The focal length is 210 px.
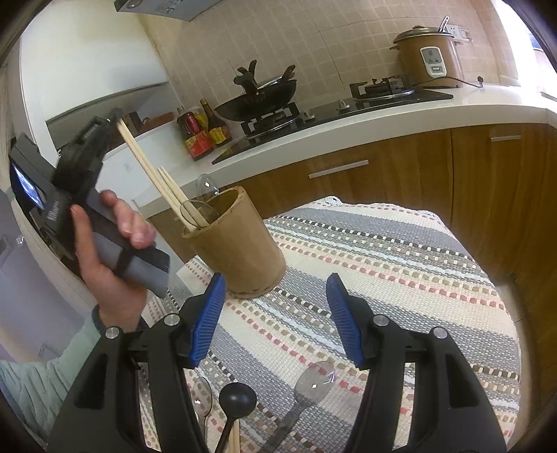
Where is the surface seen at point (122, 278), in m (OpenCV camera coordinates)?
(-0.137, 0.046, 0.150)

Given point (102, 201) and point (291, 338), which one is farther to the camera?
point (291, 338)

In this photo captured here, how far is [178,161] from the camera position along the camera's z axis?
0.93 meters

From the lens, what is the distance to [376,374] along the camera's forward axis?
0.165ft

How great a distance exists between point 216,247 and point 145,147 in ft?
2.63

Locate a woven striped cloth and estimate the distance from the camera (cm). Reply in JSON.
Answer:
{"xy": [400, 265], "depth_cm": 22.3}

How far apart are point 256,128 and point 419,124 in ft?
1.88

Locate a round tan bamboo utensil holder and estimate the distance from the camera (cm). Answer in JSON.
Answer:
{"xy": [240, 247], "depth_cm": 24.0}

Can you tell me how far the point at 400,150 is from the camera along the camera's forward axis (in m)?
0.40

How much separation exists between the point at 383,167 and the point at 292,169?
21.7 cm

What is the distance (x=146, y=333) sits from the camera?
0.229ft

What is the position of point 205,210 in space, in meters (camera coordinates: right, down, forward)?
(-0.082, -0.018, 0.238)

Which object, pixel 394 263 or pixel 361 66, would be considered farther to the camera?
pixel 361 66

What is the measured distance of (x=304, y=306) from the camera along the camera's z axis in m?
0.24

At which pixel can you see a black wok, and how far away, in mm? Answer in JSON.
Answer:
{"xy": [259, 99], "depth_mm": 569}

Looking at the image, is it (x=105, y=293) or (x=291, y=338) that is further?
(x=291, y=338)

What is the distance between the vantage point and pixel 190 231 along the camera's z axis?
235 mm

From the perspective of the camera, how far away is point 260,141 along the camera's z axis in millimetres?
589

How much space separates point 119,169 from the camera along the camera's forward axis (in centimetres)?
62.8

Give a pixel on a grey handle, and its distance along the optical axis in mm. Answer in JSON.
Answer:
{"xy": [312, 383], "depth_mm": 165}

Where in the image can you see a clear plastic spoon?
[206, 185]

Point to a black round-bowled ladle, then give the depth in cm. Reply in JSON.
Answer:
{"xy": [237, 401], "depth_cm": 15.9}

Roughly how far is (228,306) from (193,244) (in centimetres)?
11.6
